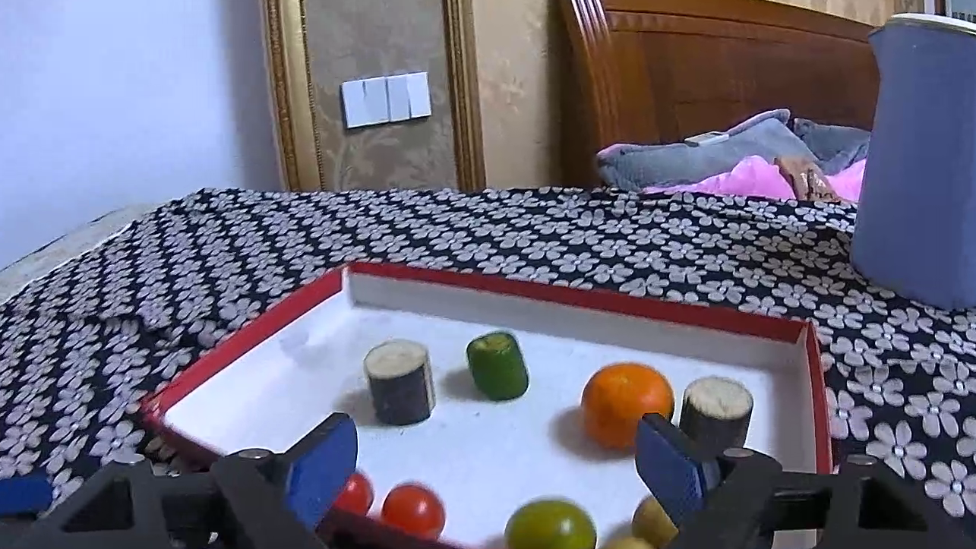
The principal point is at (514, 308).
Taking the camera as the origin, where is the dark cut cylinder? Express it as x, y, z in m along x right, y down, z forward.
(-0.047, 0.047, 0.275)
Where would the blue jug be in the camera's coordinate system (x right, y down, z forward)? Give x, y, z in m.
(0.355, -0.097, 0.321)
